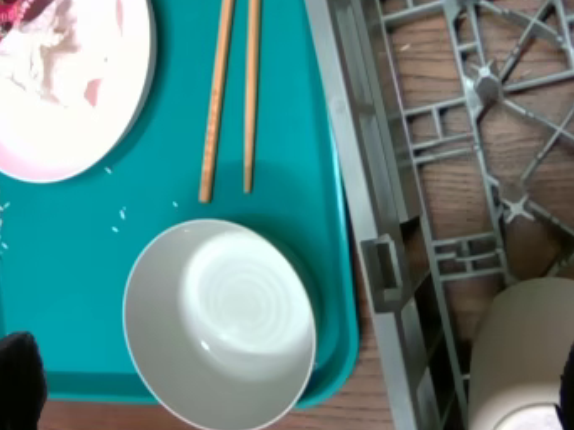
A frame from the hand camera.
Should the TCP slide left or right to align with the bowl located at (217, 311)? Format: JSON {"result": "left"}
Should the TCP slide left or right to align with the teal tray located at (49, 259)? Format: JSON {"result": "left"}
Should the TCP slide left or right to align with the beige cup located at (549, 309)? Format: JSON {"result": "right"}
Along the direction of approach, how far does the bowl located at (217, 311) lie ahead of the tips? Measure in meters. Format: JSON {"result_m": 0.20}
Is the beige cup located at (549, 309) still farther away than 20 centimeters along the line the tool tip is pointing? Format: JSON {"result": false}
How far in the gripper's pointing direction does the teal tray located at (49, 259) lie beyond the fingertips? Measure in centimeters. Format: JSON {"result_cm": 26}
